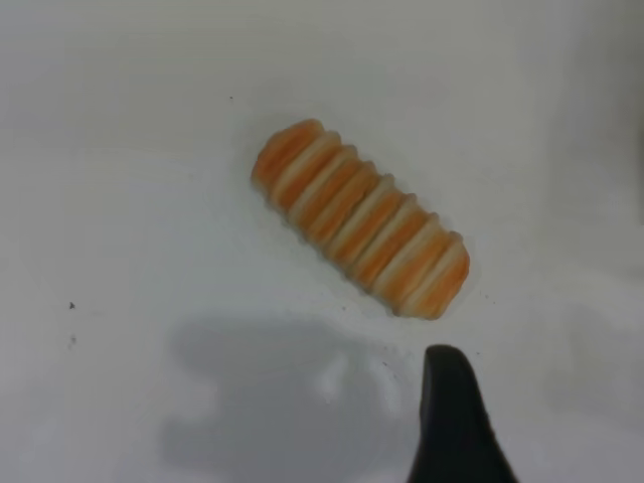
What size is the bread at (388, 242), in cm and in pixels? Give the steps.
Actual size ≈ 13.1 cm
Opposite edges: (270, 140), (452, 298)
Apparent size = √((452 − 270)² + (298 − 140)²) = 241 px
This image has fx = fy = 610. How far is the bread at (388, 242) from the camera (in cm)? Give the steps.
Distance = focal length × actual size ÷ apparent size = 610 × 13.1 ÷ 241 = 33.2 cm
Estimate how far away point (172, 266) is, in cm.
35.5
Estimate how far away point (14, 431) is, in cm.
32.6
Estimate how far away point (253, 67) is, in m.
0.391
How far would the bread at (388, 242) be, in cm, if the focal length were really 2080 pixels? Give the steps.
Distance = focal length × actual size ÷ apparent size = 2080 × 13.1 ÷ 241 = 113.1 cm
